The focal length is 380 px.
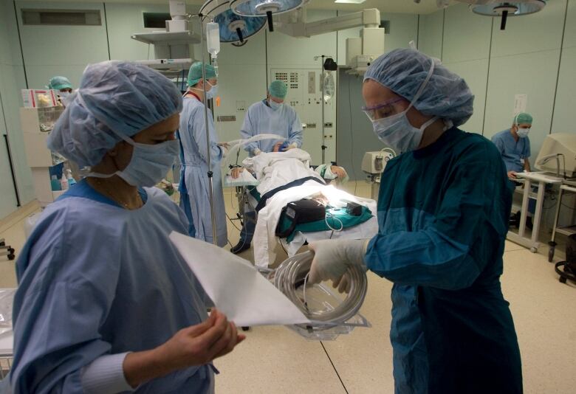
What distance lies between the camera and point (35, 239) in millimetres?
739

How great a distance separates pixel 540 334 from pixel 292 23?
9.95ft

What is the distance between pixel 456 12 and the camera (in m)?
5.80

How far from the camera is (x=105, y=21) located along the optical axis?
5531 mm

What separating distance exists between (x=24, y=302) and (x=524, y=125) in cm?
491

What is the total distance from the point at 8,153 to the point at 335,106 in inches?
190

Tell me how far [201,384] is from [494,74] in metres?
5.67

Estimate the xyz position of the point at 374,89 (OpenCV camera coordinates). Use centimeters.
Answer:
(26, -33, 116)

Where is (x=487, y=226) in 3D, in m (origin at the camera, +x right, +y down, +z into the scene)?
(0.48, 0.07, 0.92)

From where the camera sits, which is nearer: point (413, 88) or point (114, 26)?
point (413, 88)

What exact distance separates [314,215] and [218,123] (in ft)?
13.3

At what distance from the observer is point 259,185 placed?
133 inches

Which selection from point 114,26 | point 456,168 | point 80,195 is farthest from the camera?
point 114,26

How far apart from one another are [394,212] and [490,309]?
14.7 inches

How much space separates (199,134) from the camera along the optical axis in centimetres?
315

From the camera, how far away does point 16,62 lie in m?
5.45

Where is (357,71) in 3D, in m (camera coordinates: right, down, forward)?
(0.75, -1.35, 4.10)

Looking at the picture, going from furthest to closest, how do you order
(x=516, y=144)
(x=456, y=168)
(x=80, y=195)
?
(x=516, y=144), (x=456, y=168), (x=80, y=195)

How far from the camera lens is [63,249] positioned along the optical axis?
0.72m

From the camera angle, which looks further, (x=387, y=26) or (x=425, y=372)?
(x=387, y=26)

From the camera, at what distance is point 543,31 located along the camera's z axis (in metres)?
4.44

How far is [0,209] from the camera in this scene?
4863mm

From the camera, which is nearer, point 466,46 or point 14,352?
point 14,352
